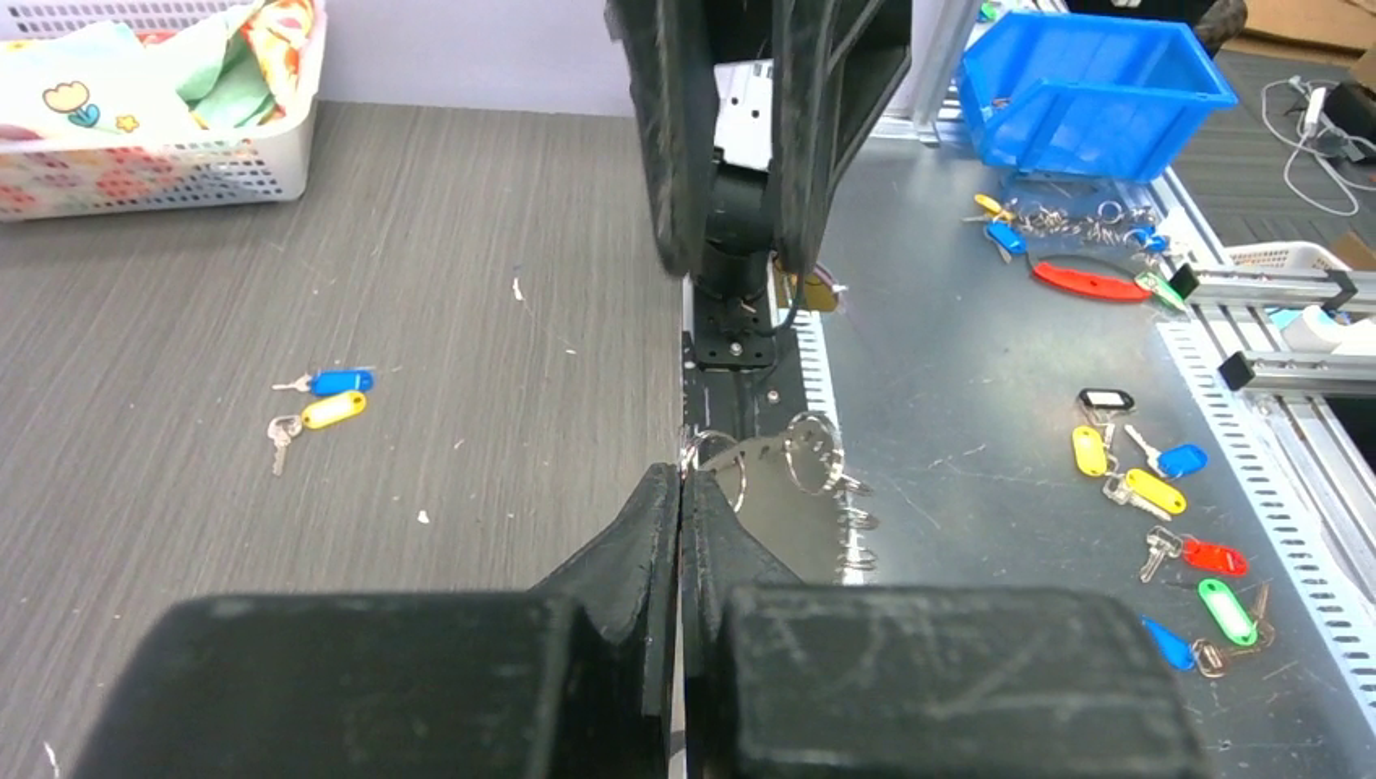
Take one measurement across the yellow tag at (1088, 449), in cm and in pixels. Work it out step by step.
Real size ≈ 4.5 cm
Edge pixels: (1084, 425), (1094, 476)
Size in the image = √((1094 − 1084)² + (476 − 425)²) = 52 px
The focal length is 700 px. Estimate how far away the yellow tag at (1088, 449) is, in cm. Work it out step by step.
Distance from the camera = focal length × real size ÷ size in the image = 700 × 4.5 ÷ 52 = 60.6 cm
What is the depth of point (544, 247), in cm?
68.5
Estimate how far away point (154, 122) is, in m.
0.600
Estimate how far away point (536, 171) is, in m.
0.751
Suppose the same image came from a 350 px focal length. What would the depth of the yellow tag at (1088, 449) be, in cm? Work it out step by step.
Distance from the camera = focal length × real size ÷ size in the image = 350 × 4.5 ÷ 52 = 30.3 cm
